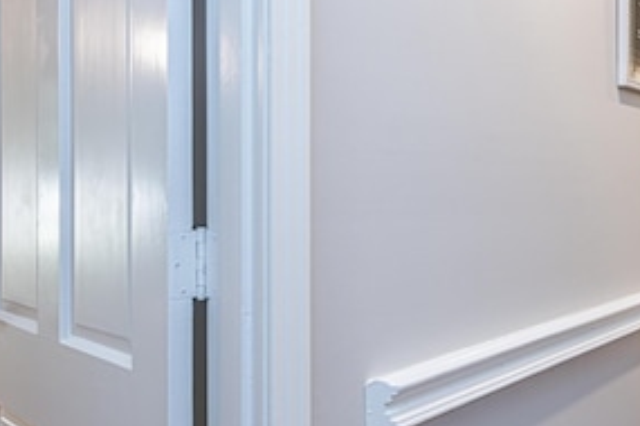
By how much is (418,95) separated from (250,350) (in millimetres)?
451

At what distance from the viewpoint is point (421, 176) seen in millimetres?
1070

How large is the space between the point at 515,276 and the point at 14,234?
890 mm

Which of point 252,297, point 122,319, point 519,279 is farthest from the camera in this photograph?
point 519,279

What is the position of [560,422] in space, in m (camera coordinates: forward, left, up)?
(1.39, -0.47, -0.41)

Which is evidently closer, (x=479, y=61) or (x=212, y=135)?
(x=212, y=135)

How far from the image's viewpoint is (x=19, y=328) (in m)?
1.30

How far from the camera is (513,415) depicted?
1266mm

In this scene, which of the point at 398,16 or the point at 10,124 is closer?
the point at 398,16

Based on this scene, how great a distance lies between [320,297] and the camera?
92cm

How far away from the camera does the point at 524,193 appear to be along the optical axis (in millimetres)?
1297

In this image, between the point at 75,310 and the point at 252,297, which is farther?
the point at 75,310

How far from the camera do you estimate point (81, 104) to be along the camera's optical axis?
3.71 ft

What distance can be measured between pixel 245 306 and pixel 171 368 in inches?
5.4

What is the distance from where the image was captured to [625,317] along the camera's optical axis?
1.57 m

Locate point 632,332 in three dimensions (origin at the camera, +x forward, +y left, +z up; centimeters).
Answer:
(160, -70, -27)

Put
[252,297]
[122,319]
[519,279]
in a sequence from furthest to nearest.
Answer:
[519,279]
[122,319]
[252,297]

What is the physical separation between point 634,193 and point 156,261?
3.95ft

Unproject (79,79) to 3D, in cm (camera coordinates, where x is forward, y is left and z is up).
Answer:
(114, 36, 20)

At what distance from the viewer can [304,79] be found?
0.87 metres

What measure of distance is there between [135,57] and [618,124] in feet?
3.61

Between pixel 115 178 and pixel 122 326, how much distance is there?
8.0 inches

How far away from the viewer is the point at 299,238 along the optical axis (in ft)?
2.86
